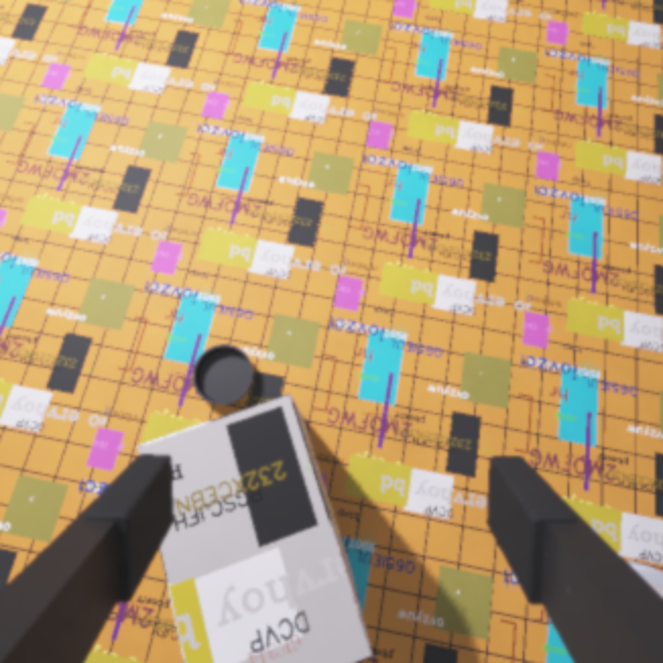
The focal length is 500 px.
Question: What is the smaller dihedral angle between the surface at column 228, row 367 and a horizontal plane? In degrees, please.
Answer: 0

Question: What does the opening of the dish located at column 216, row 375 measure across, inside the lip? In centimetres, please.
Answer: 5

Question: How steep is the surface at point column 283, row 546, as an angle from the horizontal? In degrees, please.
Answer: 0

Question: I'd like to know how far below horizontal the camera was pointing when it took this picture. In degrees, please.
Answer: 78

